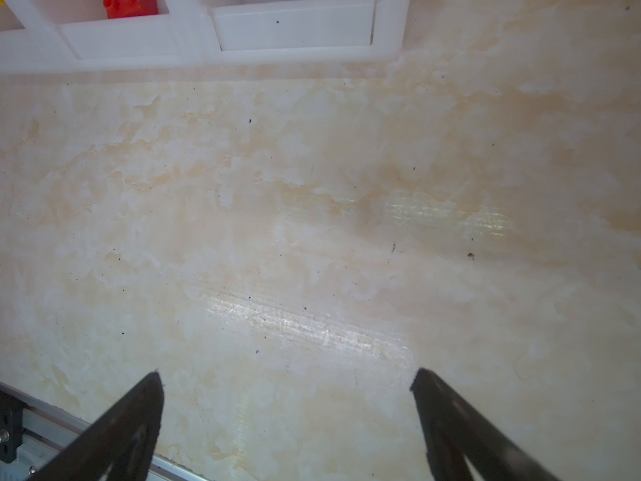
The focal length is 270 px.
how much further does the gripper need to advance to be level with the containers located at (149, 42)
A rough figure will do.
Roughly 0.15 m.
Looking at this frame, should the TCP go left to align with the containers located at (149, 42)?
Yes.
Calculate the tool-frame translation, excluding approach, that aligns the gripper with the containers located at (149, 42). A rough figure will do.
Left: 0.09 m, up: 0.11 m.
